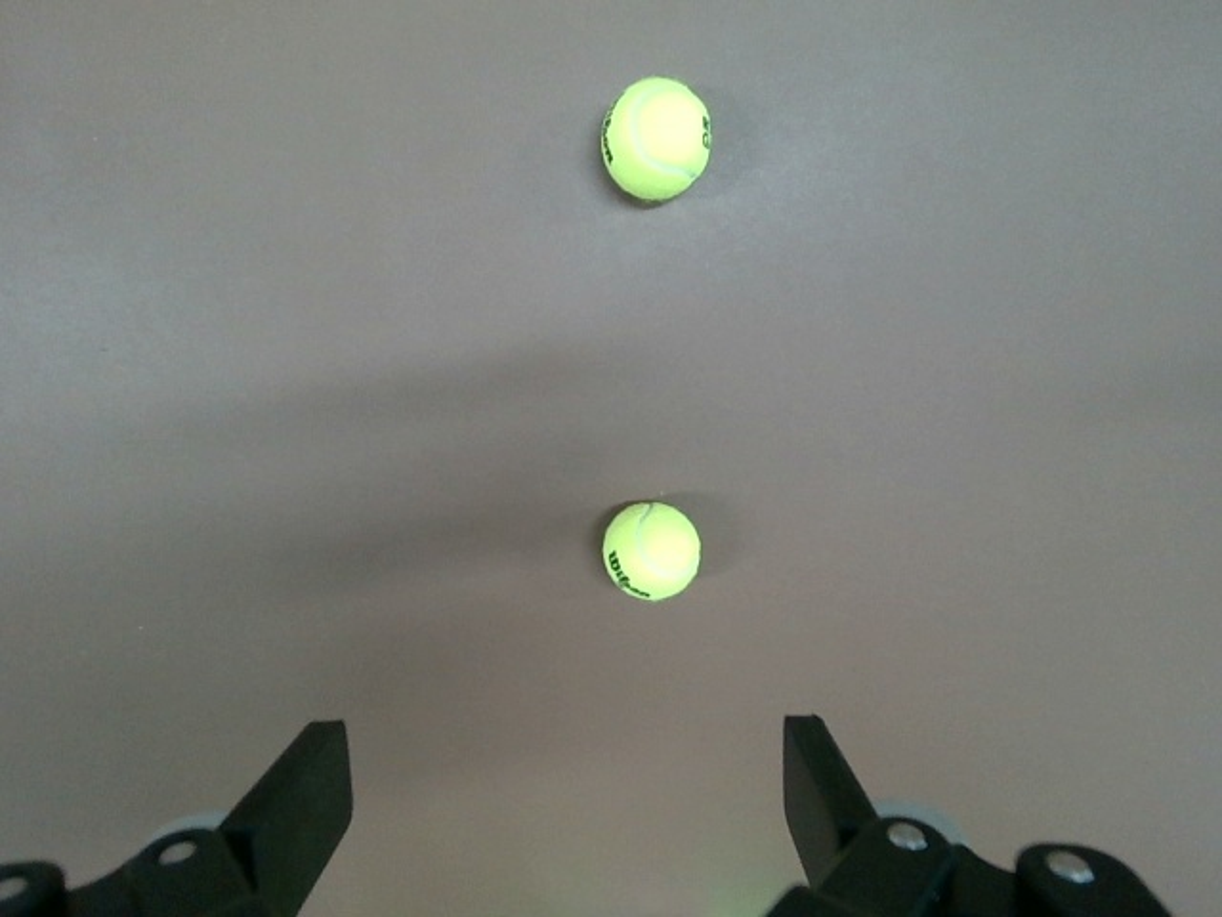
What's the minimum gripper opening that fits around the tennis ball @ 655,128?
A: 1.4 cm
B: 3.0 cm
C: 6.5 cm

C: 6.5 cm

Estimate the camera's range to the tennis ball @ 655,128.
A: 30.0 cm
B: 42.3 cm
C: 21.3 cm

B: 42.3 cm

